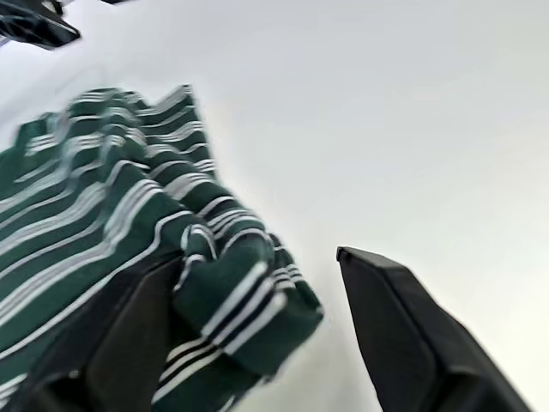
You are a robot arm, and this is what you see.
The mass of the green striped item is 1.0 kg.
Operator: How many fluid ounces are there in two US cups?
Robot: There are 16 US fluid ounces in two US cups.
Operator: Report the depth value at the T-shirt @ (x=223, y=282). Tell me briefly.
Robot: The depth is 0.080 metres.
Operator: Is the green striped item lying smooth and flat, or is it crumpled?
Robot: The green striped item is crumpled.
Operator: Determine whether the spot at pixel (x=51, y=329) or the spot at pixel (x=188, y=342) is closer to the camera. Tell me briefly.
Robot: The spot at pixel (x=188, y=342) is closer to the camera.
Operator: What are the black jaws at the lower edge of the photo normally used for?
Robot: They are normally used for grasping and holding objects.
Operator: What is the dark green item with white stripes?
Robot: It is a piece of striped fabric that appears to be a garment.
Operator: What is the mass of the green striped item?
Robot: 1.0 kg
